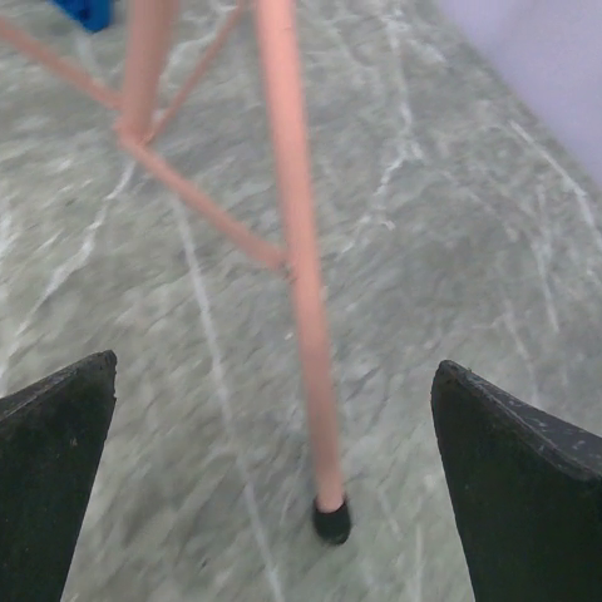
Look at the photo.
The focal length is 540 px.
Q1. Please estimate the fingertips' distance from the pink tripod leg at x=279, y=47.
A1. Looks like 103 millimetres.

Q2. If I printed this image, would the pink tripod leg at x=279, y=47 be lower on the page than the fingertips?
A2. No.

